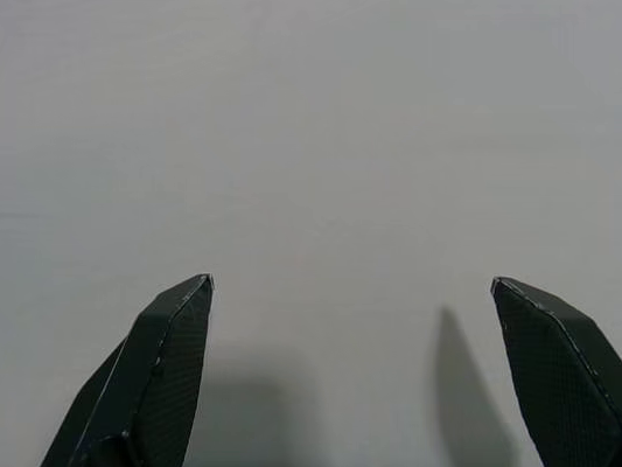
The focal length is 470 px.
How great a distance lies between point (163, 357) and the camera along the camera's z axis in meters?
0.075

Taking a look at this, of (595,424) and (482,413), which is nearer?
(595,424)

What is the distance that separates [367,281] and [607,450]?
0.069 metres

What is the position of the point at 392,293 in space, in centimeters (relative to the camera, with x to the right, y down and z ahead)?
(2.2, 1.6, 12.5)

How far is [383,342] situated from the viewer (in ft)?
0.390

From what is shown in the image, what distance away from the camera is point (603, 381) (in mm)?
69

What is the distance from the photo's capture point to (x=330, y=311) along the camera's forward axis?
124 mm

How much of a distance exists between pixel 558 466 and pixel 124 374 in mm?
73

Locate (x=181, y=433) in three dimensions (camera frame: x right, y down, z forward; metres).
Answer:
(-0.023, 0.035, 0.082)

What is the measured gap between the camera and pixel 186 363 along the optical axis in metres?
0.086

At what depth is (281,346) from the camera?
0.119 meters

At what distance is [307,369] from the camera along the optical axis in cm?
11.7

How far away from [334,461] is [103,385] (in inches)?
2.33

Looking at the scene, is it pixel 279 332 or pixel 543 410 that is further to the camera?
pixel 279 332

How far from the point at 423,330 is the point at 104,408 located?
0.256 ft

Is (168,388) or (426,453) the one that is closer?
(168,388)

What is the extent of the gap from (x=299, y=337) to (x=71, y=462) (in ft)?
0.214

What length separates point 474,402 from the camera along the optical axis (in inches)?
4.35

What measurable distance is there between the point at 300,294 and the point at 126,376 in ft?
0.200

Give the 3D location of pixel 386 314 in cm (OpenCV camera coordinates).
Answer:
(2.0, 2.1, 12.2)

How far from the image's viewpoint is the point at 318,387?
115mm
